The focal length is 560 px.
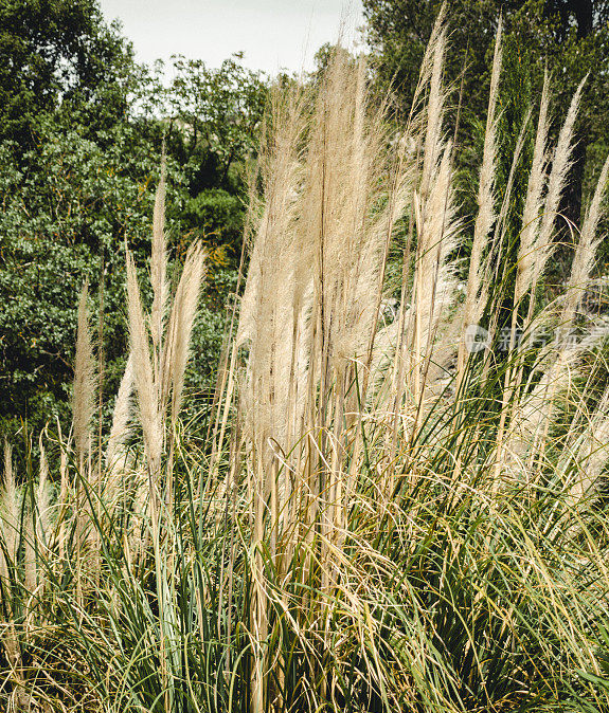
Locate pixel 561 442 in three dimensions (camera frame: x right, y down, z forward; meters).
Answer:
(1.18, 0.40, 2.57)

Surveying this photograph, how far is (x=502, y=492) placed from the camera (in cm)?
171

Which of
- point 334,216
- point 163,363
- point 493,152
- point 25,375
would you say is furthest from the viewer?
point 25,375

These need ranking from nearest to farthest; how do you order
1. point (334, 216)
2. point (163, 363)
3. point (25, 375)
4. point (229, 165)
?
point (334, 216) < point (163, 363) < point (25, 375) < point (229, 165)

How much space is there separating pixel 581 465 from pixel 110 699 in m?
1.86

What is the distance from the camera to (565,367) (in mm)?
2300

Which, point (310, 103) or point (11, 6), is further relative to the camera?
point (11, 6)

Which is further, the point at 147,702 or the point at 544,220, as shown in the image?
the point at 544,220

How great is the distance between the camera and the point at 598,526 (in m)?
2.21

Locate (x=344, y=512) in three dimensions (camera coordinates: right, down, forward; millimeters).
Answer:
(114, 442, 1597)

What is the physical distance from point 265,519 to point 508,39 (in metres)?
7.79

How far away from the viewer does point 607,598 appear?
172cm

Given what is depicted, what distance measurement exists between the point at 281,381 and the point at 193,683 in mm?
848

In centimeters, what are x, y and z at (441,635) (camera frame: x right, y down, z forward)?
(38, 78, 158)

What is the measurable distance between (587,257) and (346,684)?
1.89 m

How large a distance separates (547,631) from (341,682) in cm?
63

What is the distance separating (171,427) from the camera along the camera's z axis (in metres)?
1.69

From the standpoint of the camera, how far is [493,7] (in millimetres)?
10717

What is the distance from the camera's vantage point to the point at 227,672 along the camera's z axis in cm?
143

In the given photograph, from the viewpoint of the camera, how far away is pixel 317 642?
1.52 meters

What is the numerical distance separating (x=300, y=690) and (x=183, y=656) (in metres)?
0.33

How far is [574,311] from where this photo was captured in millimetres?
2358
